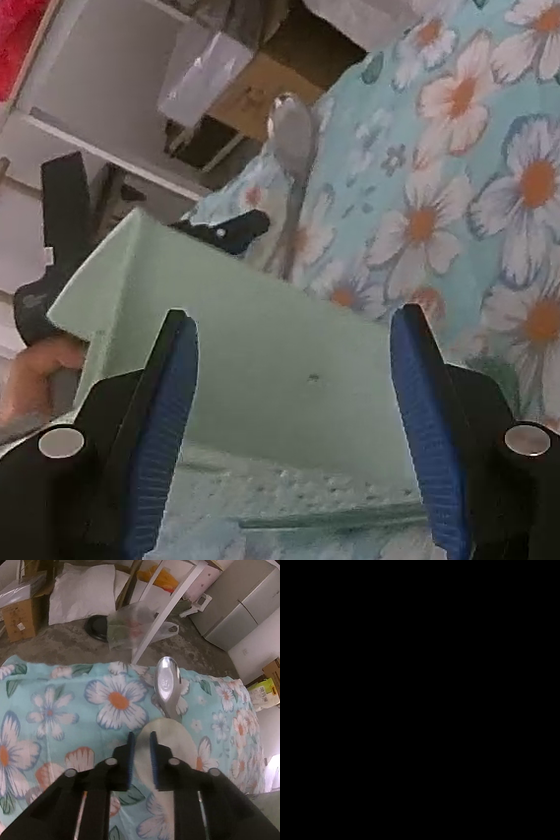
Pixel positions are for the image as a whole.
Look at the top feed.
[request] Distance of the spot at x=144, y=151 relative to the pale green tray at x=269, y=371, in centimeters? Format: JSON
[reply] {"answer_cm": 191.2}
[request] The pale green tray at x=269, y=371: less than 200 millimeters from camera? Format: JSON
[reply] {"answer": true}
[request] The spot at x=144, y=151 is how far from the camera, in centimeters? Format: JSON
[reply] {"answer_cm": 196.1}
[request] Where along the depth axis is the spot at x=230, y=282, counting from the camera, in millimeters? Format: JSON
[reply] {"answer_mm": 158}
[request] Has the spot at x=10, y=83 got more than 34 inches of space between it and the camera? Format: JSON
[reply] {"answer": true}
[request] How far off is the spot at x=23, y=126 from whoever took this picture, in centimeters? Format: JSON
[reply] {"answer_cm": 175.6}
